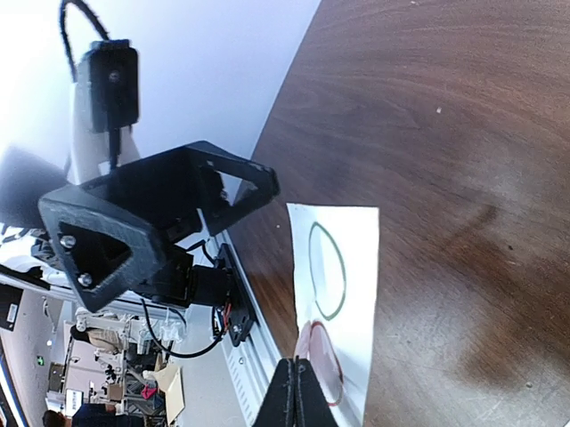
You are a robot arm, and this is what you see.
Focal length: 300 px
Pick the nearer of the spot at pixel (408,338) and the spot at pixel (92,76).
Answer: spot at pixel (92,76)
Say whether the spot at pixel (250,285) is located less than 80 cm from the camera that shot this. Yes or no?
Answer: yes
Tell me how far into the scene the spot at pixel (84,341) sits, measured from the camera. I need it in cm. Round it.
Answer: 285
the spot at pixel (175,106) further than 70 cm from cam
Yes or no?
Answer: no
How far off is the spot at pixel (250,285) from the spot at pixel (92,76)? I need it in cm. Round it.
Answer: 34
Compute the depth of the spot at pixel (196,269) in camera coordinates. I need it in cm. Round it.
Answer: 43
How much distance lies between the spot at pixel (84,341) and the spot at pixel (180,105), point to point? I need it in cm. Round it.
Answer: 373
